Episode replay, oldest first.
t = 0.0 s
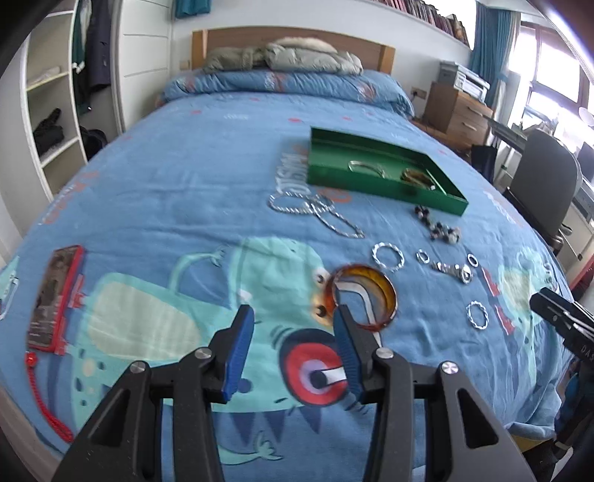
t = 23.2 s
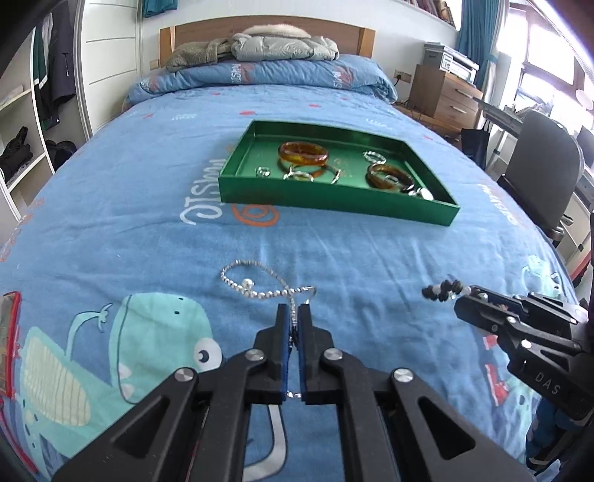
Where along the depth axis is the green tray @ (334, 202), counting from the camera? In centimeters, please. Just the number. 24.0
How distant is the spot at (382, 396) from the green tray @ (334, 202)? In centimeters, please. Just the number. 20.4
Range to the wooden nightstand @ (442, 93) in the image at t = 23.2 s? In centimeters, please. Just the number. 109.5
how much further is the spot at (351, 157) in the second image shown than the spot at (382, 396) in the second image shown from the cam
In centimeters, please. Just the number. 28.8
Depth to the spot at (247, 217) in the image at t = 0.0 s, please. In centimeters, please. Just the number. 27.0
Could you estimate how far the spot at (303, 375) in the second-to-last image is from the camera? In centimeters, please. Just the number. 16.4
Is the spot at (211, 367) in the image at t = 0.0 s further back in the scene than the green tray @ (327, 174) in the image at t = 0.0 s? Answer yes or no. No.
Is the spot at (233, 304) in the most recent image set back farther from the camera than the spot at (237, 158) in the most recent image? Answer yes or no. No.
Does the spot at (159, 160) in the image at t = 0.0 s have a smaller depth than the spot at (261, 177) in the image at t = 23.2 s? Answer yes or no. No.
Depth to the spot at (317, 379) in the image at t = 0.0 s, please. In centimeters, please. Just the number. 16.2
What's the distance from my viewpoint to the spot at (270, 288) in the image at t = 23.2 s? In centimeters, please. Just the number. 18.2
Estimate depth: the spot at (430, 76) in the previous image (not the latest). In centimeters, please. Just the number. 129.3
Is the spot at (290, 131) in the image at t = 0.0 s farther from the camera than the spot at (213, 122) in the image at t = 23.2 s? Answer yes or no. Yes.
